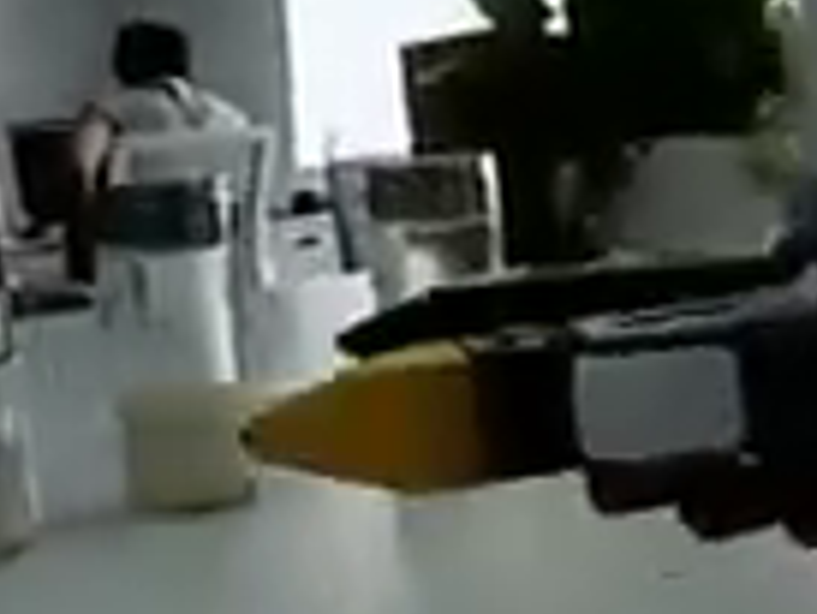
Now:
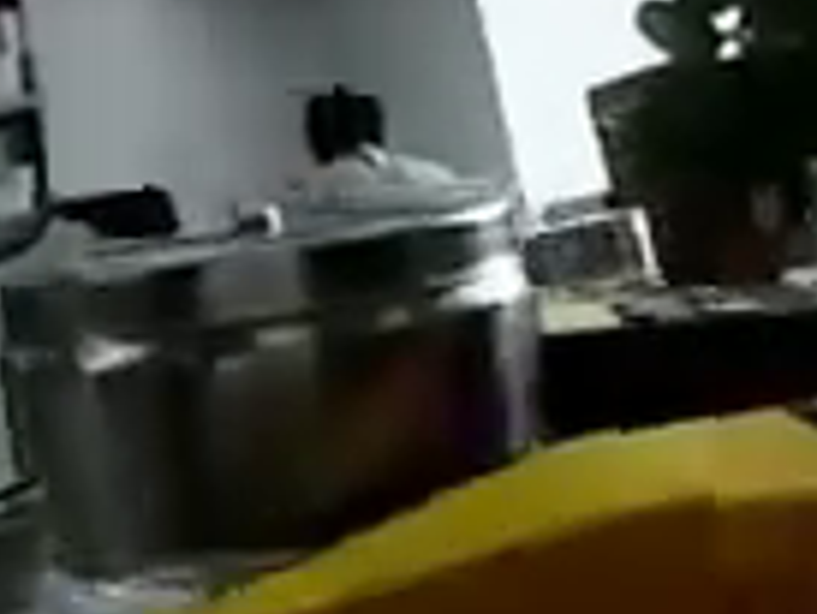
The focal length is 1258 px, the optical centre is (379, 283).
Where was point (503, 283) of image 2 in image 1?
moved
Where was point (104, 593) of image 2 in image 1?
moved
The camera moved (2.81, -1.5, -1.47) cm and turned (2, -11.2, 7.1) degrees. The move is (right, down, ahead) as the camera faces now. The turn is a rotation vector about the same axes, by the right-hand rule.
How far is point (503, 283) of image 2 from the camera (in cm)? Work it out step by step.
Same point in image 1: it moved, so can't triangulate
Depth ≈ 9.2 cm
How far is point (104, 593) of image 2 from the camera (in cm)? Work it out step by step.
Same point in image 1: it moved, so can't triangulate
Depth ≈ 8.8 cm
